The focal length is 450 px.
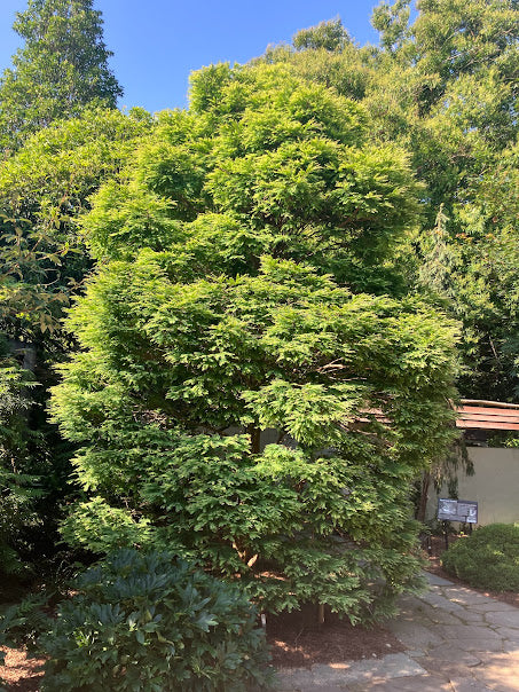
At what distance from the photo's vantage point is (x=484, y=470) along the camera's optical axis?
997cm

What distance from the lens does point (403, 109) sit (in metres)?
16.1

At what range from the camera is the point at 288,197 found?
5.20 metres

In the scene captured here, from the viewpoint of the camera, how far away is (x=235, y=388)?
4859 millimetres

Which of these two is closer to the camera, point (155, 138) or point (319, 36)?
point (155, 138)

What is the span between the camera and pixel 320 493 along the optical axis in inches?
170

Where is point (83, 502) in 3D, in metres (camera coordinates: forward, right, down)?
(5.32, -2.08, 1.84)

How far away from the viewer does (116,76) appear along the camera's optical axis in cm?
1728

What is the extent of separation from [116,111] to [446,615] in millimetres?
11205

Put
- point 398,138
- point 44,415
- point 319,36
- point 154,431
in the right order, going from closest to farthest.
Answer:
1. point 154,431
2. point 44,415
3. point 398,138
4. point 319,36

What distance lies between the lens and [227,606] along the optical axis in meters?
3.17

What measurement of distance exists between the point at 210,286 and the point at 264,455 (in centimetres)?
185

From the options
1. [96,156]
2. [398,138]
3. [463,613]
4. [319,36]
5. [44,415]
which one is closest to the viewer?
[463,613]

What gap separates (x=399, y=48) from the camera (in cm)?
1919

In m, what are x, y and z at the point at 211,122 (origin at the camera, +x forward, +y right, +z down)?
(6.41, -0.68, -3.18)

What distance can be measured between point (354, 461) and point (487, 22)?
2051 centimetres

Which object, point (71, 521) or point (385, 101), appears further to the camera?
point (385, 101)

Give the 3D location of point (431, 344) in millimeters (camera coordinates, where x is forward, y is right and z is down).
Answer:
(4500, 1712, -17)

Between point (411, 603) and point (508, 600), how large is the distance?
4.95 ft

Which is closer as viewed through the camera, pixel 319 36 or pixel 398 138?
pixel 398 138

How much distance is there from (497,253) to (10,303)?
40.1 feet

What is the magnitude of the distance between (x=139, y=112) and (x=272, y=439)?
792 cm

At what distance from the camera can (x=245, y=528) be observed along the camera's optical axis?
417cm
